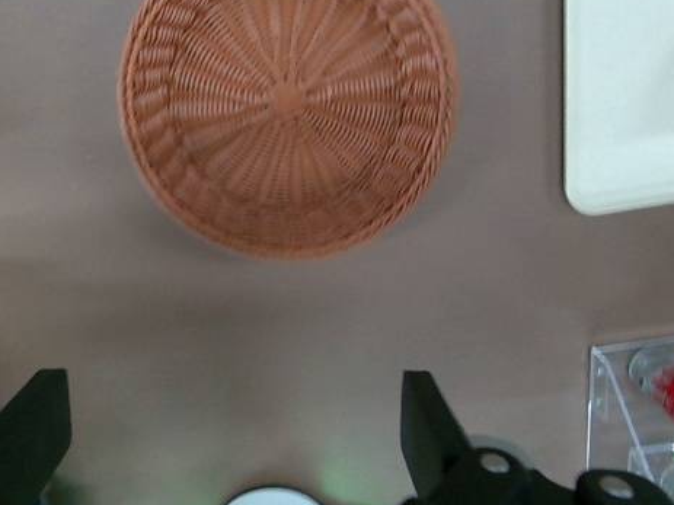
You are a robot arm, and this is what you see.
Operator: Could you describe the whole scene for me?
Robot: A round, reddish-brown wicker basket sits near the top of a plain surface, and it looks empty. On the right are part of a white object with rounded corners and, below it, a clear container holding something with a red patch. Dark gripper parts reach in from the bottom, with the edge of a white round object between them.
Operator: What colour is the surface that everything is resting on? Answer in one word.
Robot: Grey
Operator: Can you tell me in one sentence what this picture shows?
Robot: A robot's wrist camera looks down on a plain surface with a round woven basket, part of a white tray-like object and part of a clear container, with dark gripper fingers at the bottom.
Operator: Give the along-axis distance from the fingertip plane to the basket seen at (287, 89).
Robot: That'd be 0.383 metres.
